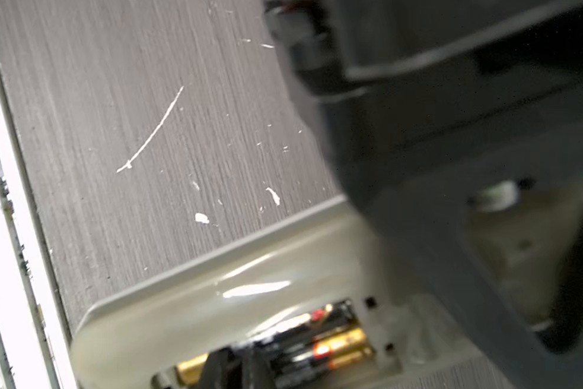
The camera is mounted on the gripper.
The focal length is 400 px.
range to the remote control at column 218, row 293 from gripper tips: 2 cm
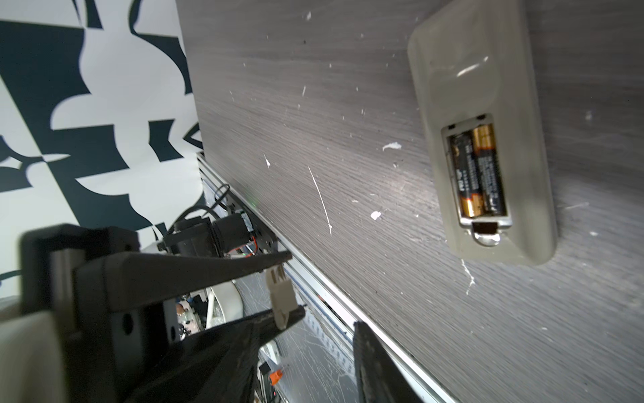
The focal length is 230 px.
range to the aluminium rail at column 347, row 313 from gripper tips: 21 cm
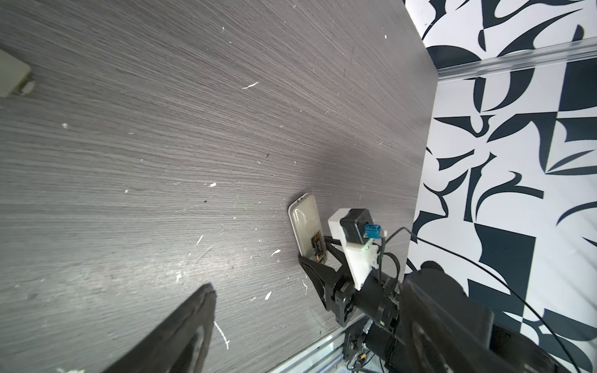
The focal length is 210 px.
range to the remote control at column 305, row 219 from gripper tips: 21 cm
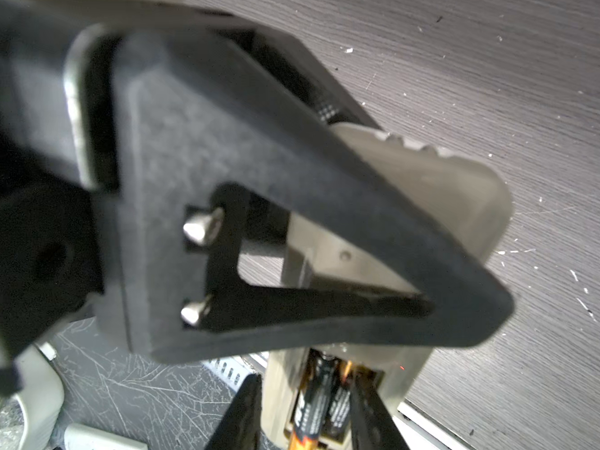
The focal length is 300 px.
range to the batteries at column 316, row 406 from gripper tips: 1 cm
